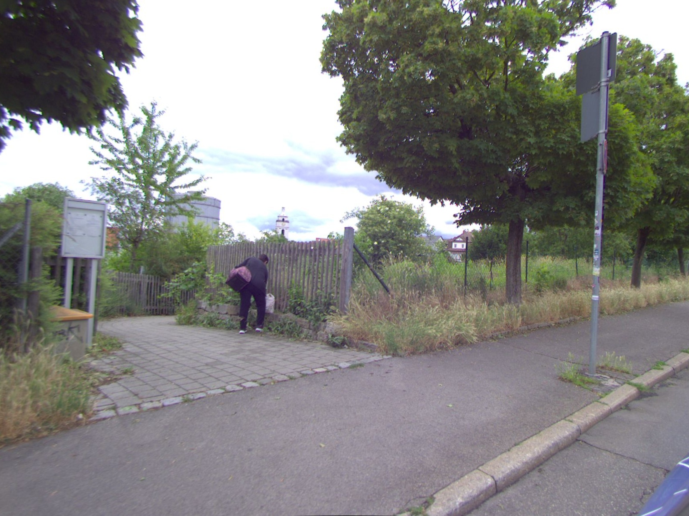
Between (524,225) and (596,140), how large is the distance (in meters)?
2.26

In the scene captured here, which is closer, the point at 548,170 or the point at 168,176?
the point at 548,170

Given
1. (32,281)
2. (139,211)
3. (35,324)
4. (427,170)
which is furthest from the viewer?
(139,211)

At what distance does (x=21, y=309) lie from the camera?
4131 mm

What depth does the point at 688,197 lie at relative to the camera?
12.7 meters

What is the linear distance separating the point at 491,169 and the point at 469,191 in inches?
33.1

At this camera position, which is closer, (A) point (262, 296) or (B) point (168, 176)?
(A) point (262, 296)

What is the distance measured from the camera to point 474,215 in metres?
9.94

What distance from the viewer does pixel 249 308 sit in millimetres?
7384

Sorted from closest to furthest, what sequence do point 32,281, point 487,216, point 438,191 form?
point 32,281, point 438,191, point 487,216

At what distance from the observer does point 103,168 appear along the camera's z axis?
616 inches

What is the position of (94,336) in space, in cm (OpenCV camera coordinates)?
(-422, 128, 728)

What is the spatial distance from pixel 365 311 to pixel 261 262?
2.13m

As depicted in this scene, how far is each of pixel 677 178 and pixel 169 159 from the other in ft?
46.5

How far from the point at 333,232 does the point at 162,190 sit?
5884 millimetres

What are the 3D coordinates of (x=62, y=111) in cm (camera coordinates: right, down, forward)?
(-218, -110, 332)

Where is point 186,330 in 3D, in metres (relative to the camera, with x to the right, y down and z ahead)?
(-3.14, 1.38, 8.54)

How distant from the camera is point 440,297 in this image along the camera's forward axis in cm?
814

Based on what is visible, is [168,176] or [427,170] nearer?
[427,170]

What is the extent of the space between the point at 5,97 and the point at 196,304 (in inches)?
312

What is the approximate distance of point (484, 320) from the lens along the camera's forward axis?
24.2 ft

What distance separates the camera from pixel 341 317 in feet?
21.7

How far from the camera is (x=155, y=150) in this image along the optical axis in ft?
45.9
